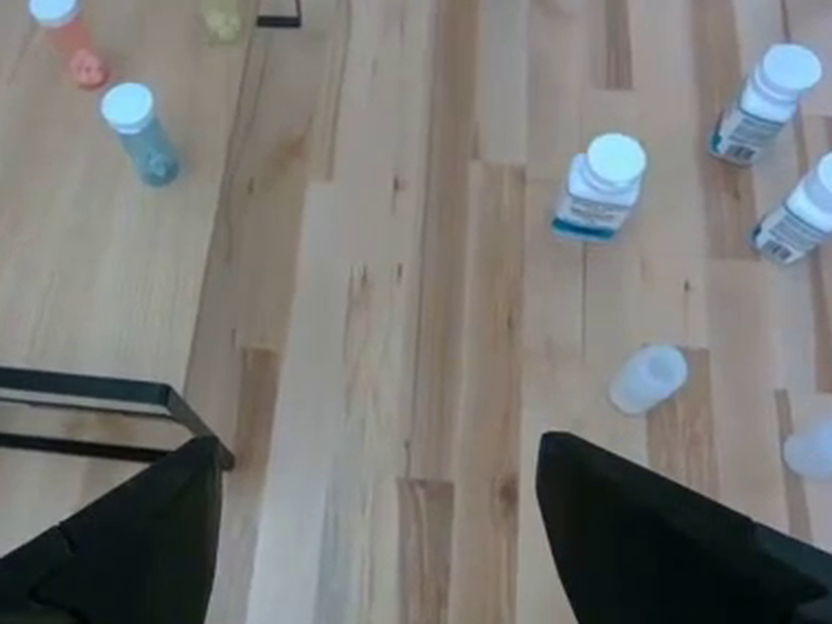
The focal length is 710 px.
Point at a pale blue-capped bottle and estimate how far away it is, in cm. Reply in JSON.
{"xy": [128, 104], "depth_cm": 36.1}
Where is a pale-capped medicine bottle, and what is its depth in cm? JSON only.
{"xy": [601, 193], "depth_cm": 48.6}
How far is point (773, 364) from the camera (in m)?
0.507
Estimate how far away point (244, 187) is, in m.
0.583
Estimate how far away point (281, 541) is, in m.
0.485
